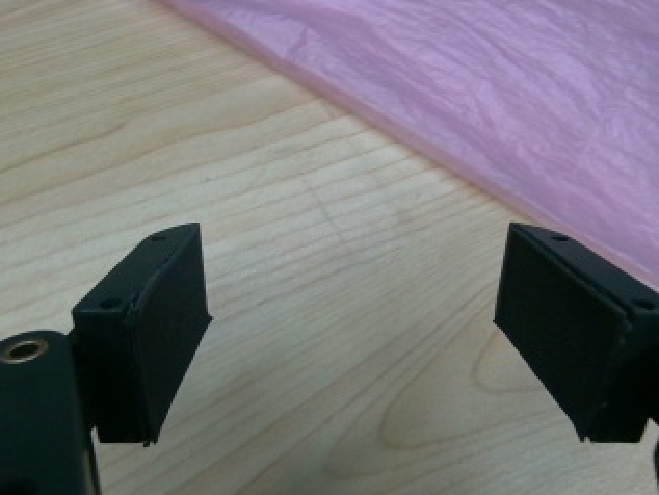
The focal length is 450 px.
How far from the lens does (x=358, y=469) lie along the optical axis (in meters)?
0.108

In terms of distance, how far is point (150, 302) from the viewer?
0.231 ft

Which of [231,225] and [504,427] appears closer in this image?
[504,427]

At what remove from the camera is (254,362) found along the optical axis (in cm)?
11.9

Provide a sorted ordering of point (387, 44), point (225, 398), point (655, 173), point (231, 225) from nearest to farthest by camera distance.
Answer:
point (225, 398) < point (231, 225) < point (655, 173) < point (387, 44)

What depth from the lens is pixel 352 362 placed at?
12.1 centimetres

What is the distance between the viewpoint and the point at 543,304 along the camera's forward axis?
0.288ft

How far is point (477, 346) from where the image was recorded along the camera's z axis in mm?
125

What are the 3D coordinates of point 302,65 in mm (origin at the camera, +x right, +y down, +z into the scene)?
(-11, -71, 177)

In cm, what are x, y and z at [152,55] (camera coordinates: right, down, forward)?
(-6.9, -7.6, 17.5)

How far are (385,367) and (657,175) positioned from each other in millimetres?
123

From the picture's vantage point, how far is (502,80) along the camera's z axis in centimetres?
18.0

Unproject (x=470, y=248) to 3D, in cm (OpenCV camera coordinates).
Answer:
(4.4, 0.0, 14.1)

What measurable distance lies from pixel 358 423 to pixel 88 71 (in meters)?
0.159

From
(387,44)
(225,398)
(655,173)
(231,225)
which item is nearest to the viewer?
(225,398)

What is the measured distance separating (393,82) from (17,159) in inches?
5.37

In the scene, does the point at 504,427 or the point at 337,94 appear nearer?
the point at 504,427

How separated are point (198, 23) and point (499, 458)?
0.621 feet

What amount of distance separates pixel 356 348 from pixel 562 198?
3.51 inches

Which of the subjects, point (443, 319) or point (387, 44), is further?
point (387, 44)

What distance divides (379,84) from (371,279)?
8.4 centimetres

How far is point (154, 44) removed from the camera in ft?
0.584

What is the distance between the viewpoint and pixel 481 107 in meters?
0.172
